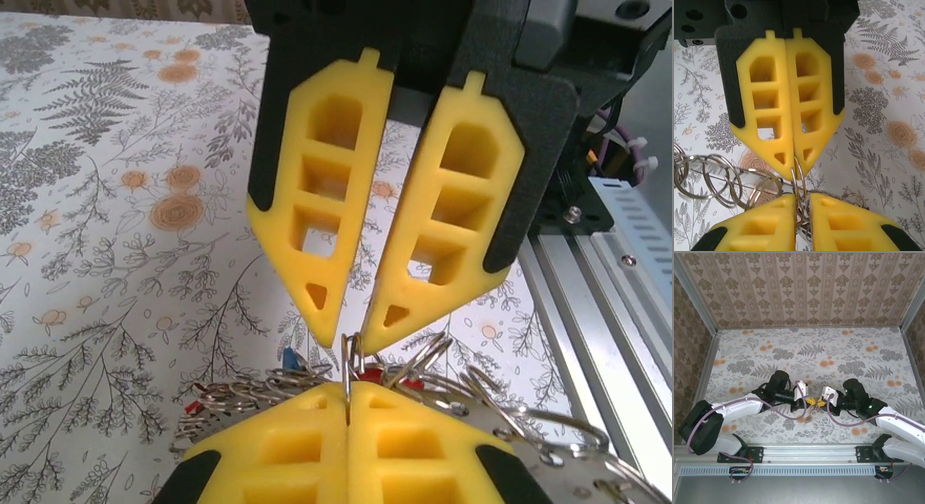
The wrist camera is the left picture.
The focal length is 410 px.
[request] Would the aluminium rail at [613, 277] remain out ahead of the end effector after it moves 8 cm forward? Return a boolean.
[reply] true
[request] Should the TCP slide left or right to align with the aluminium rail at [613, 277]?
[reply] Right, no doubt.
